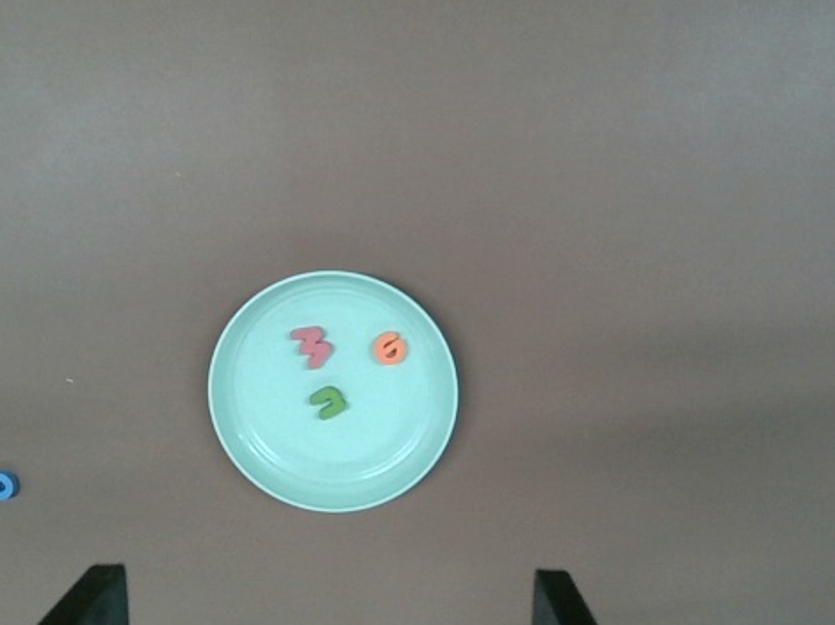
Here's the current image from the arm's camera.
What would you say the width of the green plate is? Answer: 7.8 inches
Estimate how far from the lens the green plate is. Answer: 22.7 inches
